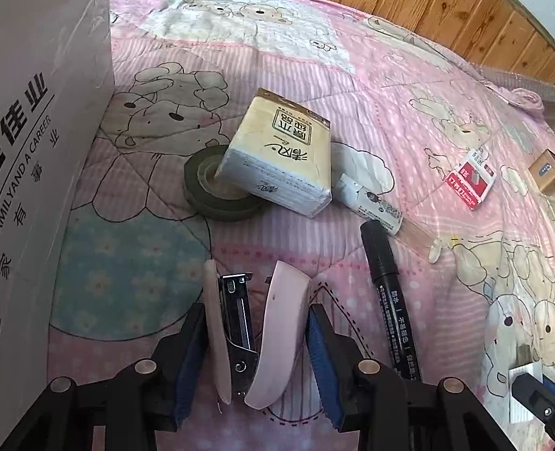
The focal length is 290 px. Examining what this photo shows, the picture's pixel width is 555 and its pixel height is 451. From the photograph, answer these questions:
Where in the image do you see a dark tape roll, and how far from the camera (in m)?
[214,194], 0.148 m

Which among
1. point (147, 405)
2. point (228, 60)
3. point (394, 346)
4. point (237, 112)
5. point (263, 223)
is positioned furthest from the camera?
point (228, 60)

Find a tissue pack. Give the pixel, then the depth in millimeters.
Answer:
[281,151], 141 millimeters

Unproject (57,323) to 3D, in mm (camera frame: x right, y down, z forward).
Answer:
(-102, 45, 102)

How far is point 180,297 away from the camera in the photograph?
4.96 inches

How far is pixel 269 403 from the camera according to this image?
100 mm

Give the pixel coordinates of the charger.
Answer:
(522, 412)

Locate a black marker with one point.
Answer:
[393,308]

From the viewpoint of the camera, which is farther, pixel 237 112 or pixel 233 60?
pixel 233 60

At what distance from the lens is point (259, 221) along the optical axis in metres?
0.157

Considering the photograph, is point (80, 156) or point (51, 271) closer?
point (51, 271)

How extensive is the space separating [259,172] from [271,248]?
0.129 feet

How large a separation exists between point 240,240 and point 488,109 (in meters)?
0.501

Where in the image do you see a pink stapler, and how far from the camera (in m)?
(281, 333), 0.104 m

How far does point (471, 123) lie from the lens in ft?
1.018

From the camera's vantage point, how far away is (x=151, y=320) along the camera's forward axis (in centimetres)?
11.7

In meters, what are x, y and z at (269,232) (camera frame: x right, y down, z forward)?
(-0.004, 0.004, 0.154)

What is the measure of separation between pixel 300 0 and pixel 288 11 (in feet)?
0.162

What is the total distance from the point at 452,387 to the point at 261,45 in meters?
0.317

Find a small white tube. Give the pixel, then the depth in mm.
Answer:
[371,206], 170 mm

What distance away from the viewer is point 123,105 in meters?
0.180

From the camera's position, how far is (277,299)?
4.23 inches

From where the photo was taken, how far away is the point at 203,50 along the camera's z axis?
0.239 m
